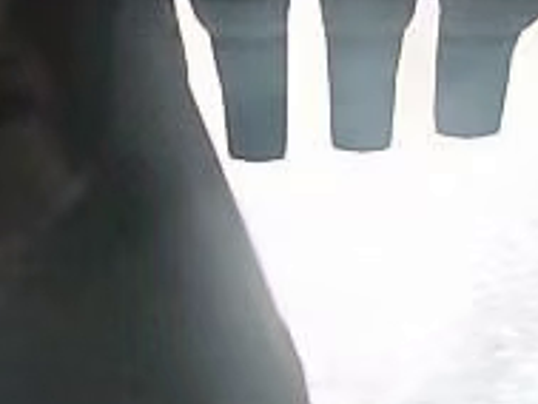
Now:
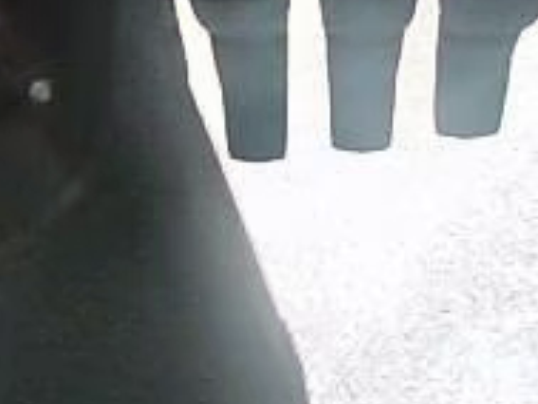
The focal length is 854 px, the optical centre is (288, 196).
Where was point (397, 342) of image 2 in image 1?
[452, 386]
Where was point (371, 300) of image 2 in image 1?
[420, 346]
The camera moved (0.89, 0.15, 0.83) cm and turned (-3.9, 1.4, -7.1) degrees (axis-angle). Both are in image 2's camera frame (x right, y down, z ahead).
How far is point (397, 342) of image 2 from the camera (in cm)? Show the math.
In image 1: (452, 386)
Lens distortion: small
Without the rotation = (452, 386) rotated by (3.9, -1.4, 7.1) degrees = (408, 342)
Parallax in x = 408 - 397 = 11 px
Pixels from centre = 408 - 288 = 120 px
Depth = (focal length * move right - pixels from centre * move ahead) / parallax = (854 * 0.89 - 120 * 0.83) / 11 = (760.06 - 99.6) / 11 = 660.46 / 11 = 60.0 cm
